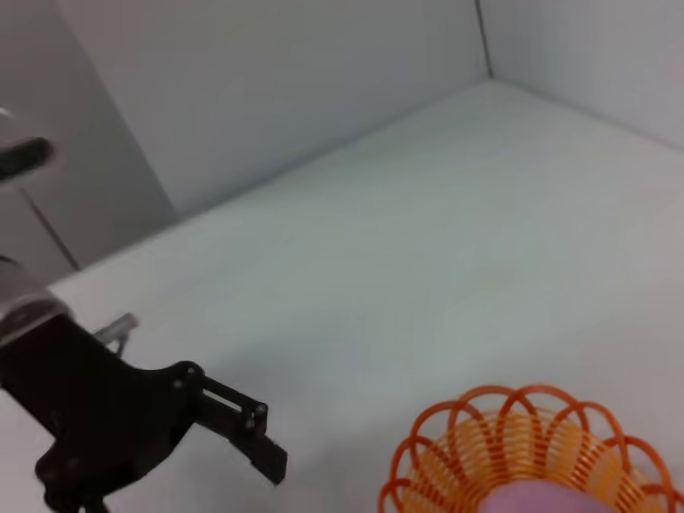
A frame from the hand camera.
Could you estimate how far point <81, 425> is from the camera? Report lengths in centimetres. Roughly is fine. 29
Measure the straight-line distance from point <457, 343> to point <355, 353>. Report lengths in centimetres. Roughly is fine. 7
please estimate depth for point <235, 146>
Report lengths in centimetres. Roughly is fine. 72
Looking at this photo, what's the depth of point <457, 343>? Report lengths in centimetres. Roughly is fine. 42
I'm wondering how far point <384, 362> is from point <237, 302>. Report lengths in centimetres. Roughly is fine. 16
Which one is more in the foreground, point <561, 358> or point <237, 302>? point <561, 358>
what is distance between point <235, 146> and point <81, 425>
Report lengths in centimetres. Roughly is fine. 48
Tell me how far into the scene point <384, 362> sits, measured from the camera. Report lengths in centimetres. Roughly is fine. 43
